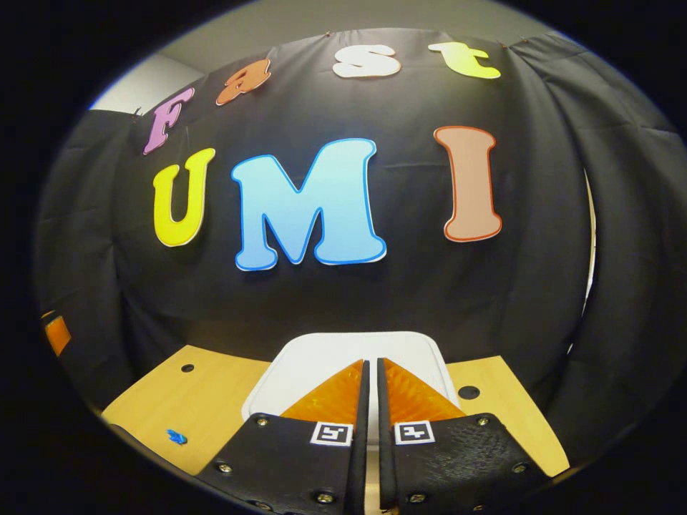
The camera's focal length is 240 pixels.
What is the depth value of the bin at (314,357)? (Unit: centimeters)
It's 28.3 cm away.
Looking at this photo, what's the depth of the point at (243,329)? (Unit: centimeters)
It's about 62.0 cm away.
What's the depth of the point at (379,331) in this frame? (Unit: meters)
0.556 m, roughly.
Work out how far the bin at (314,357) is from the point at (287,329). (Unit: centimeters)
Somewhere around 33.8 cm.
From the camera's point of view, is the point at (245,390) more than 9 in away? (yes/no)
yes
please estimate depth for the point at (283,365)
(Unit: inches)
I'd estimate 10.3 in.
